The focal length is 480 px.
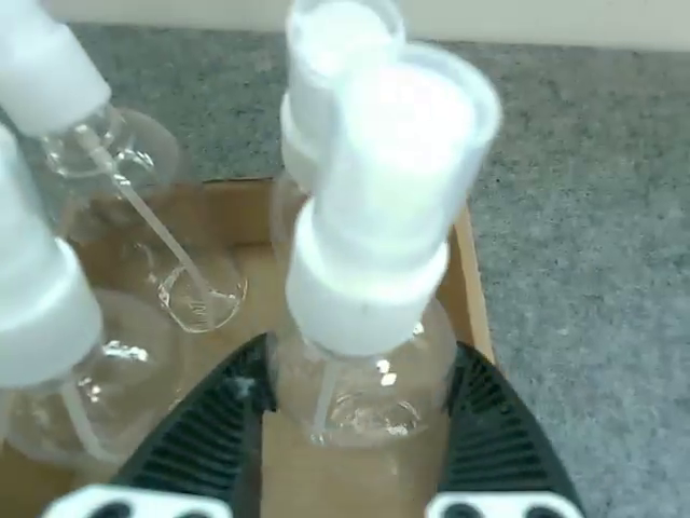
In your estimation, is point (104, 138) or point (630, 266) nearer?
point (104, 138)

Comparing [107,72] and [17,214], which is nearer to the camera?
[17,214]

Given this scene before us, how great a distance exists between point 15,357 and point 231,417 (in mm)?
36

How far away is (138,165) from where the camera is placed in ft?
0.43

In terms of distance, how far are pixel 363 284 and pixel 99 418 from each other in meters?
0.07

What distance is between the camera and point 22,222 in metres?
0.07

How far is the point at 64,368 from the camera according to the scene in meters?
0.09

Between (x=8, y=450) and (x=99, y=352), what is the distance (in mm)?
81

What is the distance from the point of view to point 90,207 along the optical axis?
5.44 inches

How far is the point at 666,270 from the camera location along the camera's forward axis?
21.0 cm

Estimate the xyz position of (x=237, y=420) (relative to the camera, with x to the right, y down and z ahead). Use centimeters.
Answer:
(-2.2, 2.9, 8.9)

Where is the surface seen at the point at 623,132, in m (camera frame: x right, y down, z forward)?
(0.135, -0.064, 0.247)

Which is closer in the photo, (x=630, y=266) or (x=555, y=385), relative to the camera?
(x=555, y=385)

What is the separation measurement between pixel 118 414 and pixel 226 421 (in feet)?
0.11

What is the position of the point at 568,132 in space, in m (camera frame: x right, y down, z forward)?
(0.107, -0.064, 0.247)

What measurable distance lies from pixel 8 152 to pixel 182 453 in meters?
0.05

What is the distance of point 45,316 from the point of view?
77mm

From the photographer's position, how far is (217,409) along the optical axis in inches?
3.55

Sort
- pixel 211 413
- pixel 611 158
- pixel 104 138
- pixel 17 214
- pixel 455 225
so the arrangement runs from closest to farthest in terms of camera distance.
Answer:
pixel 17 214 < pixel 211 413 < pixel 104 138 < pixel 455 225 < pixel 611 158

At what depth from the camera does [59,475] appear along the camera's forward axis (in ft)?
0.55

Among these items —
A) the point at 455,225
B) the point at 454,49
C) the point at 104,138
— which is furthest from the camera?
the point at 454,49

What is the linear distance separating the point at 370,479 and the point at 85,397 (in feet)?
0.35

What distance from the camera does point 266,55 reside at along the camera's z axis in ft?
0.92
